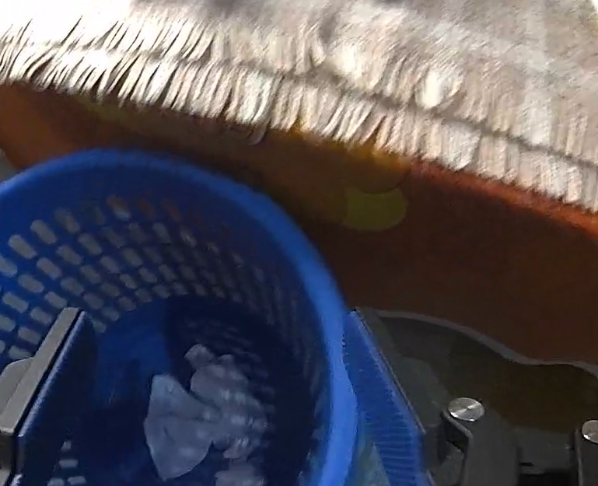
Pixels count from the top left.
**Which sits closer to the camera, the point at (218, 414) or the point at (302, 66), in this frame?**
the point at (302, 66)

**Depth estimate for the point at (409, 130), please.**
16.3 centimetres

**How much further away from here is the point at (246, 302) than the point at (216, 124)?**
19.4 centimetres

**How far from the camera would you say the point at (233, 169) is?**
20.8 centimetres

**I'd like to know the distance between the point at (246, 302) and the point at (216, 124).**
21.5 centimetres

